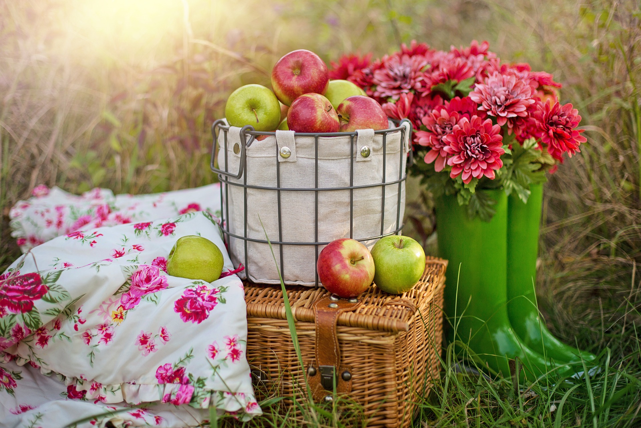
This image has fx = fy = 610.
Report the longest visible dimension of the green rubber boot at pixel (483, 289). 30.9 centimetres.
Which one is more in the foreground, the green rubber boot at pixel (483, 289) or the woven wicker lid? the woven wicker lid
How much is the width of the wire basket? 26.6 centimetres or so.
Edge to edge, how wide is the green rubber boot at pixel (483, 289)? 9.9 centimetres, roughly.
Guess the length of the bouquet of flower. It comes to about 36.4 centimetres.
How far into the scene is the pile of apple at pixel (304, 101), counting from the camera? The depth is 80.8 centimetres.
